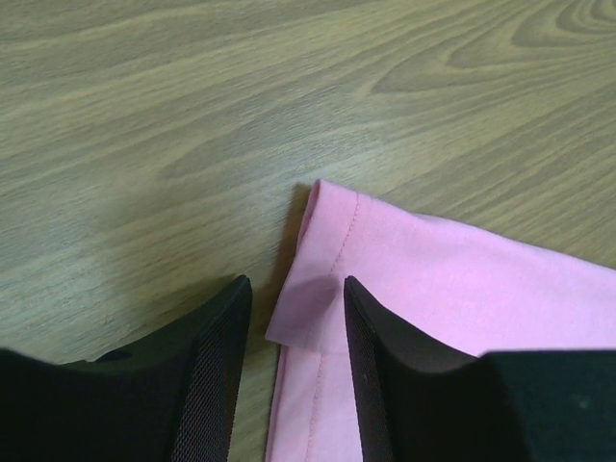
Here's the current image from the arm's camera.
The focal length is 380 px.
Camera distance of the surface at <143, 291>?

14.3 centimetres

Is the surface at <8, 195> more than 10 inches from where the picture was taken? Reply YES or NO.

NO

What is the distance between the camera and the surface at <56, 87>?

12.9 centimetres

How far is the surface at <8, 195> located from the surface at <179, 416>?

10.1 centimetres

